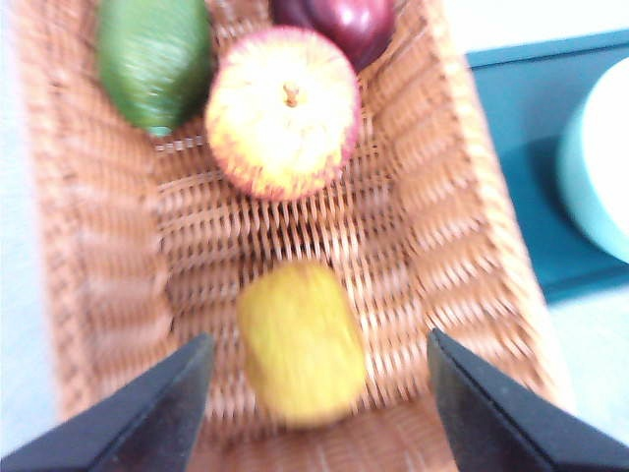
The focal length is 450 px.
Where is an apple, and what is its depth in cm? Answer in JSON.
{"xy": [282, 113], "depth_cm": 18.3}
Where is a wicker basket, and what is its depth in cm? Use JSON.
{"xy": [153, 246], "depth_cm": 23.0}
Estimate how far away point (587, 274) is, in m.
0.263
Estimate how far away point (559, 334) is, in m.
0.255
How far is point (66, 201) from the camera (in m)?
0.185
